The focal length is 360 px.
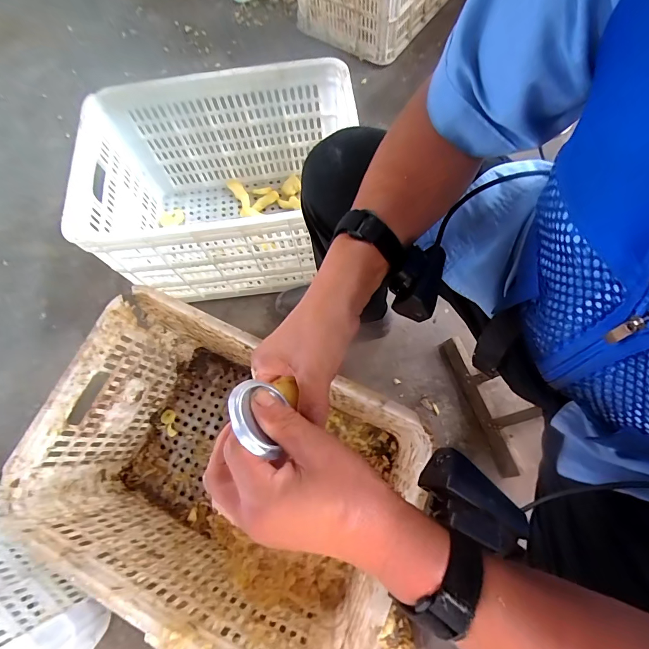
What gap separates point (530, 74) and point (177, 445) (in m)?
0.788

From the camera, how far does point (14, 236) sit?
92.5 cm

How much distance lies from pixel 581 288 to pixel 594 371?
0.217 feet

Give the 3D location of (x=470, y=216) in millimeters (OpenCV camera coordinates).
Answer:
(157, -116, 385)

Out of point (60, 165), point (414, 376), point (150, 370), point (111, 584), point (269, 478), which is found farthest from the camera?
point (60, 165)

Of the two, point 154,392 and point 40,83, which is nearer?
point 154,392

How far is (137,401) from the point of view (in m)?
0.667

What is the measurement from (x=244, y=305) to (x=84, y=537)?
1.683 feet

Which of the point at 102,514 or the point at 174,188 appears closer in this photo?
the point at 102,514

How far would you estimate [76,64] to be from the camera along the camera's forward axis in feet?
3.572

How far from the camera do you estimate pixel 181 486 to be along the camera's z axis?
2.363 ft

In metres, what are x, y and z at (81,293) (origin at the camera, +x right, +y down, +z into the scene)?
(-0.606, -0.078, 0.896)

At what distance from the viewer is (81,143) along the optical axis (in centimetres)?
67.2

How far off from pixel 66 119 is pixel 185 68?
1.272 feet

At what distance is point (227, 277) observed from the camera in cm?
76.2

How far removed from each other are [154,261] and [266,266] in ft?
0.691

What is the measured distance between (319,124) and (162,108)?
0.331m

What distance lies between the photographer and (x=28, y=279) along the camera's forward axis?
0.890 meters

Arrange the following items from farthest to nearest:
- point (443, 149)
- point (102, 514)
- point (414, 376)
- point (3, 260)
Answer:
point (3, 260), point (414, 376), point (102, 514), point (443, 149)

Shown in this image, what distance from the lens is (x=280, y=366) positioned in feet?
0.950

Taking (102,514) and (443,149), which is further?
(102,514)

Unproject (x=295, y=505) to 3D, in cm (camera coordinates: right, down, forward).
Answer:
(-1.7, 10.5, 20.9)

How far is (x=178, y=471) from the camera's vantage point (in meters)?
0.729
